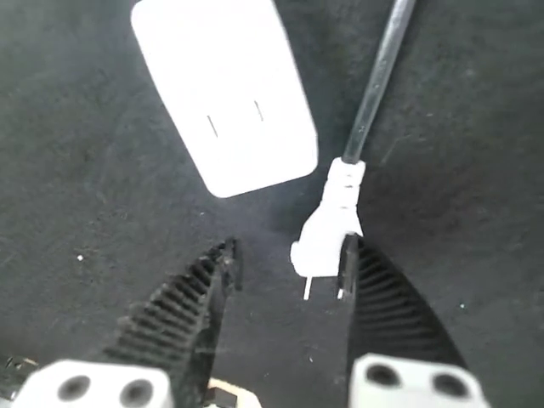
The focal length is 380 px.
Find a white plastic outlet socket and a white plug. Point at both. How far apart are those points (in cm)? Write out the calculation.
White plastic outlet socket: at (218, 55), depth ≈ 8.2 cm
White plug: at (335, 220), depth ≈ 12.2 cm
Gap across the image ≈ 4.9 cm
Depth gap = 12.2 − 8.2 = 4.0 cm
Straight-line distance = √(gap across the image² + depth gap²) = √(4.9² + 4.0²) = 6.3 cm
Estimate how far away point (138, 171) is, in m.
0.123
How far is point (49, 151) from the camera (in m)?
0.123
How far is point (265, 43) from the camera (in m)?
0.080
